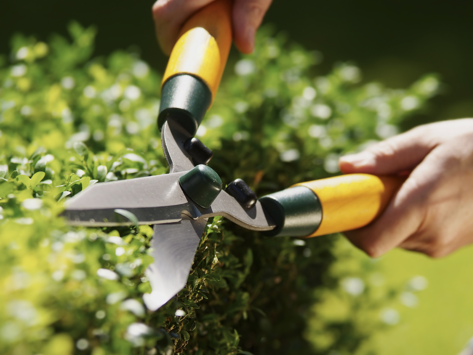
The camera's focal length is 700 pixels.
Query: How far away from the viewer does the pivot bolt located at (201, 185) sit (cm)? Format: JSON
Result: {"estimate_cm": 50.0}
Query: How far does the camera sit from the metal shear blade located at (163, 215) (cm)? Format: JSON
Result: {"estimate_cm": 48.7}
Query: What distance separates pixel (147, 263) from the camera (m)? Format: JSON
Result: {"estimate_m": 0.450}
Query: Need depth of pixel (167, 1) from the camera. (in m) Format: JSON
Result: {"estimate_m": 0.628}
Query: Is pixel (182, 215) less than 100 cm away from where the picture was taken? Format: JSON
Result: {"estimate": true}
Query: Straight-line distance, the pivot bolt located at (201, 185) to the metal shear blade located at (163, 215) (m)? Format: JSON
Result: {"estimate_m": 0.035}
